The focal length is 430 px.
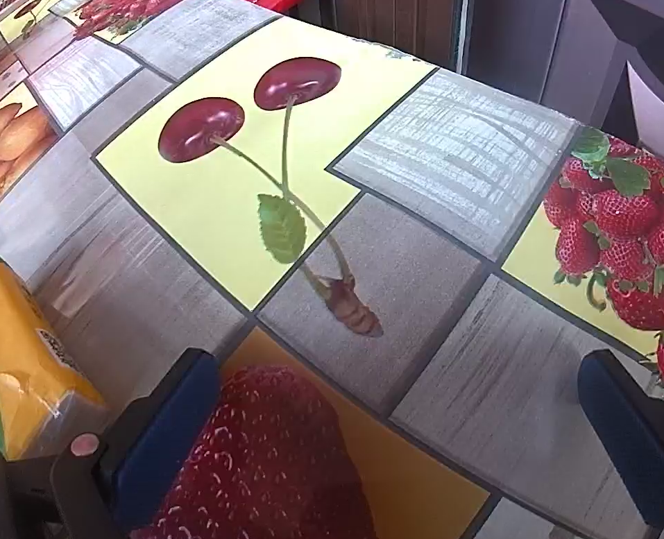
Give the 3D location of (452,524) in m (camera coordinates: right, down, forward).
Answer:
(0.027, 0.064, 0.090)

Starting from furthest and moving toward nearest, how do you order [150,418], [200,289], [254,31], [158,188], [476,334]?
[254,31] → [158,188] → [200,289] → [476,334] → [150,418]

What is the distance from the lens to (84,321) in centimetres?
13.2

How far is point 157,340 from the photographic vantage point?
12.5 cm

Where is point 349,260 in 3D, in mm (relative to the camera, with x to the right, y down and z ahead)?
(5, -3, 129)

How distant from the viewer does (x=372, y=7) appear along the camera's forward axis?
0.326 m

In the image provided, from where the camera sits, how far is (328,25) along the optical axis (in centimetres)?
55.4

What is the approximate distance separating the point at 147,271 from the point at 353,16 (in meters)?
0.324

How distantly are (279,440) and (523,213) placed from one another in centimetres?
10.1

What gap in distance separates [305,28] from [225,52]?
44 millimetres

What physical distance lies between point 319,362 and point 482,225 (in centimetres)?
6.5

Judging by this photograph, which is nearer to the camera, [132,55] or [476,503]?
[476,503]

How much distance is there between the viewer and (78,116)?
194 millimetres

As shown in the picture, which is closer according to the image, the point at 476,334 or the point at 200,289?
the point at 476,334

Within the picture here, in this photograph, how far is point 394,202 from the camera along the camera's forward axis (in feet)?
0.448

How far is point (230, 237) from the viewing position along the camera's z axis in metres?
0.140

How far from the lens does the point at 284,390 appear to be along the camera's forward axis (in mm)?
113

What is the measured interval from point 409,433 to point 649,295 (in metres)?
0.085

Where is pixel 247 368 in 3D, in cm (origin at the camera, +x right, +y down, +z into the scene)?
(-2.4, 2.8, 11.7)

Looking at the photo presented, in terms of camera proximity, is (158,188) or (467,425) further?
(158,188)

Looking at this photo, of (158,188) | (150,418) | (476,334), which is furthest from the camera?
(158,188)

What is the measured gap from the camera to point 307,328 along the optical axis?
121 millimetres

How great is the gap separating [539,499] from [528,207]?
90mm
